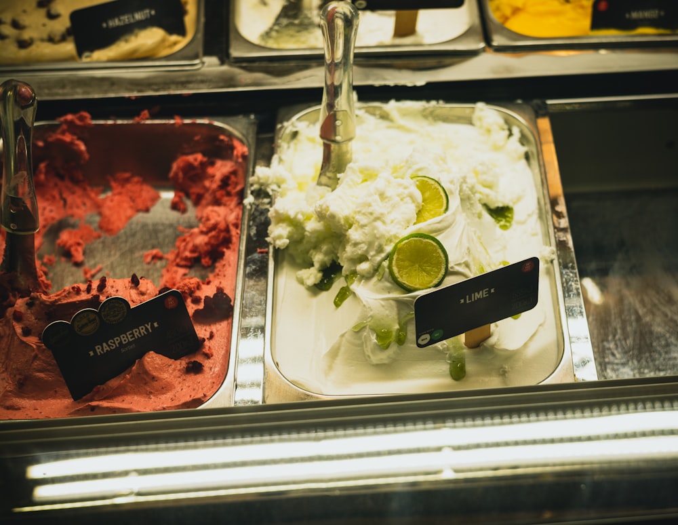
In the real world, how wide is the metal pan of white gelato seen at 389,216 (cm)? Answer in a sentence.
Answer:
To fit around the metal pan of white gelato seen at 389,216, the fingers should spread 26.0 cm.
12 cm wide hole, the lime wedge garnish seen at 417,262 pass or not
Answer:
yes
i wonder if the stainless steel tray seen at 552,237 is wider than 10 cm
Answer:
yes
When you look at this photo, can you tell me which of the two, the label reading raspberry or the stainless steel tray seen at 552,237, is positioned farther away from the camera that took it? Answer in a sentence.
Answer:
As for the label reading raspberry and the stainless steel tray seen at 552,237, the farther away is the stainless steel tray.
What distance is the metal pan of white gelato seen at 389,216 from the camera at (cm)? Answer in a sentence.
Answer:
The camera sees the metal pan of white gelato seen at 389,216 at a depth of 81.3 cm.
Longest visible extent of the label reading raspberry (cm)? Answer in a sentence.
Answer:
The span of the label reading raspberry along its longest direction is 10.8 cm.
